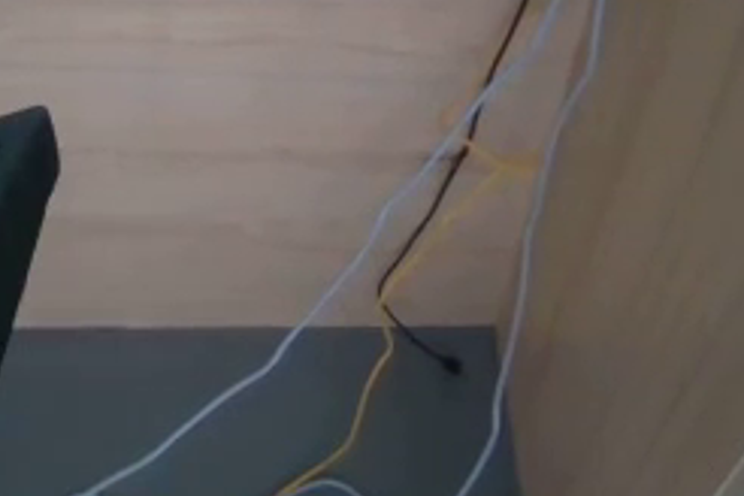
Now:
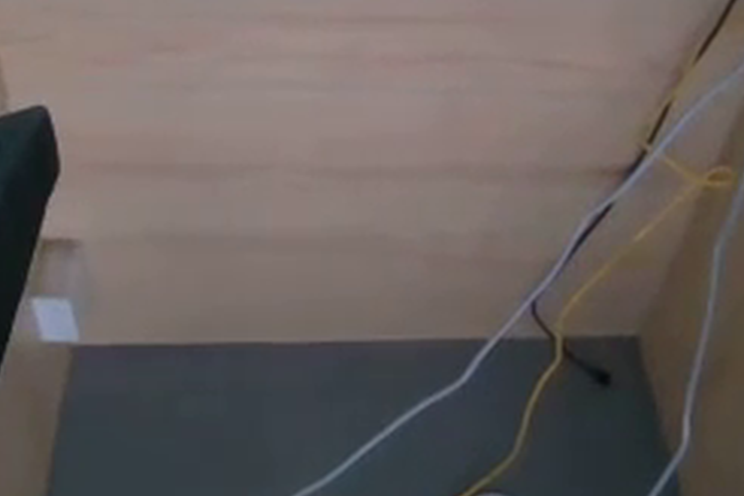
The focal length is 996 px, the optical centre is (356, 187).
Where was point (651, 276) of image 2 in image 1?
[495, 265]
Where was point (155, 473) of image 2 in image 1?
out of view
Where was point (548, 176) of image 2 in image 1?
[374, 162]
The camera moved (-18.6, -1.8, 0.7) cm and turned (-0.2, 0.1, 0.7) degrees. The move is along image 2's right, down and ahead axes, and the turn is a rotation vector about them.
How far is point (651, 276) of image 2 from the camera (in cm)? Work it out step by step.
Same point in image 1: (495, 265)
Lens distortion: small
Without the rotation = (495, 265) rotated by (0.2, -0.1, -0.7) degrees = (494, 260)
Disparity in x = 494 - 651 = -157 px
Pixels from centre = 494 - 356 = 138 px
Depth = (focal length * move right - pixels from centre * move ahead) / disparity = (996 * (-18.6) - 138 * 0.7) / (-157) = (-18525.6 - 96.6) / (-157) = -18622.2 / (-157) = 118.6 cm
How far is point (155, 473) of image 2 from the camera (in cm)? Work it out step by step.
Same point in image 1: out of view, so can't triangulate
Estimated depth: about 110.9 cm
